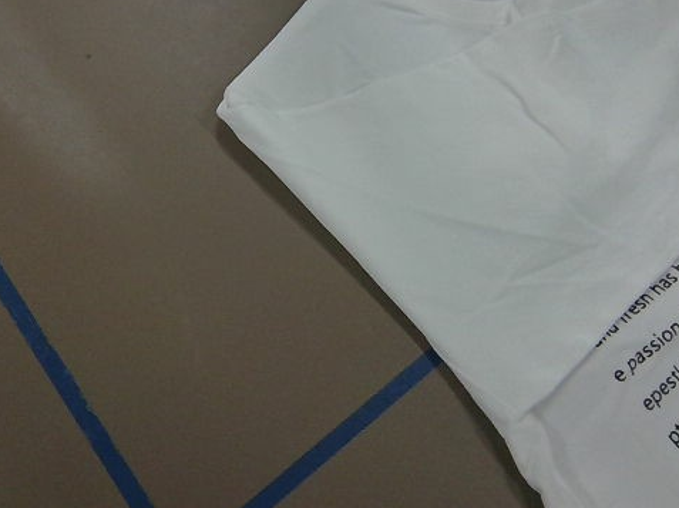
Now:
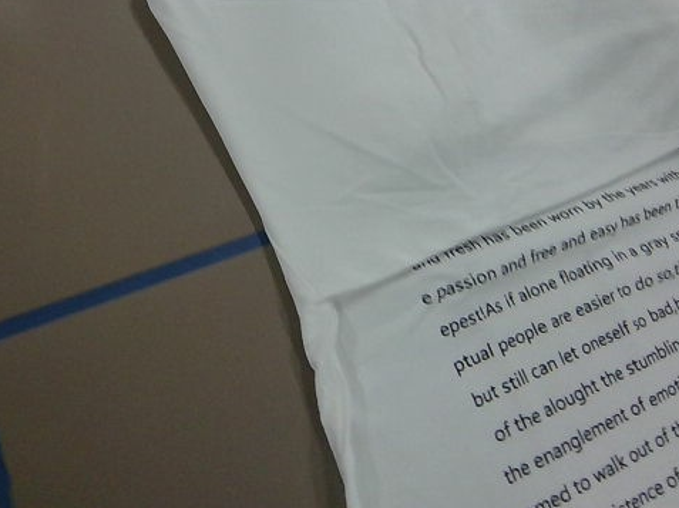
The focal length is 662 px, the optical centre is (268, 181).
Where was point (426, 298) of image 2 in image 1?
[619, 374]
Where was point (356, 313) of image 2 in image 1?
[556, 415]
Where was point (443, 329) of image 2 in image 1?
[646, 403]
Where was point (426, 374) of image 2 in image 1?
[646, 459]
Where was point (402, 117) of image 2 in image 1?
[528, 180]
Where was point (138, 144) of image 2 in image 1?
[278, 296]
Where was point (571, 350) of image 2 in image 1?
out of view
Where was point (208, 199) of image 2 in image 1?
[367, 335]
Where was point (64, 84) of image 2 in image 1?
[183, 253]
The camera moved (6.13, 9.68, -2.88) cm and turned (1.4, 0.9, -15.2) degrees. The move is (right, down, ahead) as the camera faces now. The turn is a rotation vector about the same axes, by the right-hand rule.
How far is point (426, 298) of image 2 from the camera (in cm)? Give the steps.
Same point in image 1: (619, 374)
Lens distortion: small
Corrected for the turn = (619, 374) rotated by (-1.4, -0.9, 15.2) degrees = (544, 474)
Disparity in y = 474 - 298 = 176 px
Pixels from centre = 474 - 181 = 293 px
Depth = (focal length · move down - pixels from centre · move ahead) / disparity = (662 · 9.68 - 293 · (-2.88)) / 176 = (6408.16 - (-843.84)) / 176 = 7252 / 176 = 41.2 cm
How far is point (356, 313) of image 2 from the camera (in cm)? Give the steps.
Same point in image 1: (556, 415)
Lens distortion: small
Corrected for the turn = (556, 415) rotated by (-1.4, -0.9, 15.2) degrees = (473, 498)
Disparity in y = 498 - 313 = 185 px
Pixels from centre = 498 - 181 = 317 px
Depth = (focal length · move down - pixels from centre · move ahead) / disparity = (662 · 9.68 - 317 · (-2.88)) / 185 = (6408.16 - (-912.96)) / 185 = 7321.12 / 185 = 39.6 cm
